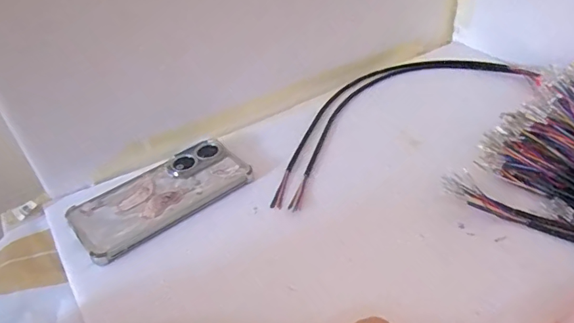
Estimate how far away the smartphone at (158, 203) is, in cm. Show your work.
Edge pixels: (79, 241), (232, 153)
Real span across the view ≈ 16.6 cm
Span in pixels = sqrt((232 - 79)^2 + (241 - 153)^2) = 177 px
Focal length ≈ 470 px
Distance = focal length * real span / span in pixels = 470 * 16.6 / 177 = 44.1 cm
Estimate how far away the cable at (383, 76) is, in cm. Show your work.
Edge pixels: (270, 207), (527, 70)
Real span across the view ≈ 32.8 cm
Span in pixels = sqrt((527 - 270)^2 + (207 - 70)^2) = 291 px
Distance = focal length * real span / span in pixels = 470 * 32.8 / 291 = 53.0 cm
